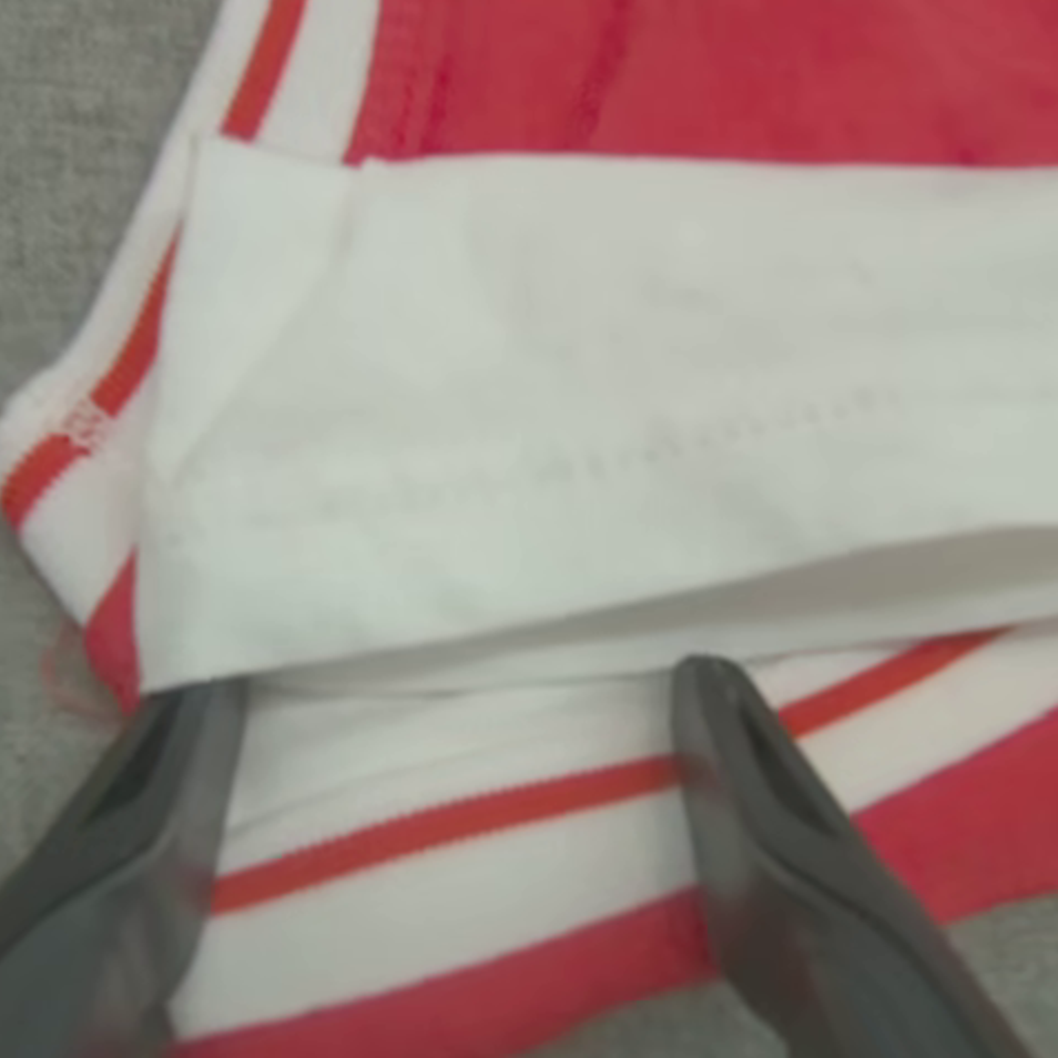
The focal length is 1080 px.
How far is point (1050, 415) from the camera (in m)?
0.10
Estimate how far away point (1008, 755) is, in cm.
11.2
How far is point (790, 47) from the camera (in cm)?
13.6
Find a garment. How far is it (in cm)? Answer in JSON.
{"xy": [990, 16], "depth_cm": 14.6}
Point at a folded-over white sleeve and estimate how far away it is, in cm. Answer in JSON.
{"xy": [615, 411], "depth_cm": 9.8}
